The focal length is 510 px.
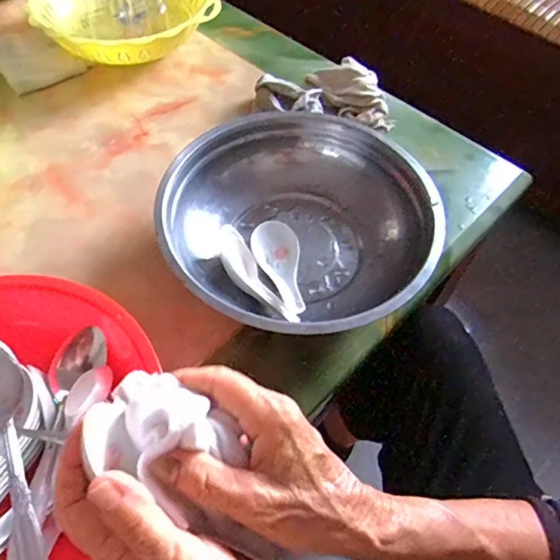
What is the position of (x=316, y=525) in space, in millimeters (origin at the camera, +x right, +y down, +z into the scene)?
(17, 118, 252)

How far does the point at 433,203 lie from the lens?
48.0 centimetres

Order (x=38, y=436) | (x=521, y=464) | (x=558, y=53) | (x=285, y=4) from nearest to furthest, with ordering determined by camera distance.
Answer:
1. (x=38, y=436)
2. (x=521, y=464)
3. (x=558, y=53)
4. (x=285, y=4)

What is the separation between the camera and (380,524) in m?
0.267

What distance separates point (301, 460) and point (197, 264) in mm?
253

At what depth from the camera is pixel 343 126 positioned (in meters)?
0.538

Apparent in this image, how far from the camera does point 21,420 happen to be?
0.366 meters

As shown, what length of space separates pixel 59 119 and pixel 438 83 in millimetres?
942

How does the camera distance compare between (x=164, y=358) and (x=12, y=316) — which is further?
(x=164, y=358)

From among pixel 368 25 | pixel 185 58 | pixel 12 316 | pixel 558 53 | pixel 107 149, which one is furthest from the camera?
pixel 368 25

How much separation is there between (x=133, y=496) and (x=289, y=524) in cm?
7.5

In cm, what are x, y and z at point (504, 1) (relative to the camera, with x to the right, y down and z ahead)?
(41.6, -51.7, 93.3)

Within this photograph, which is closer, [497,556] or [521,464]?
[497,556]

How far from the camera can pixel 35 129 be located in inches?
24.07

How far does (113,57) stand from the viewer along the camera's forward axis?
629mm

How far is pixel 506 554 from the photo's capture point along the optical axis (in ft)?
0.964

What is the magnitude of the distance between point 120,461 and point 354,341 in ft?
0.871

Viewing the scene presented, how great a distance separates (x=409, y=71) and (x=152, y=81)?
83.4 cm

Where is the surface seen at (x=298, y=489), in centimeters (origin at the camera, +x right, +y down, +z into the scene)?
(0.9, 10.2, 25.4)

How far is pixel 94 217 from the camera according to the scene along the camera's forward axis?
53.7cm

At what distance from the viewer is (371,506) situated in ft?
0.880

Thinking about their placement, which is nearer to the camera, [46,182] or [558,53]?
[46,182]

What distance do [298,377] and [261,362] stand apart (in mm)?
37
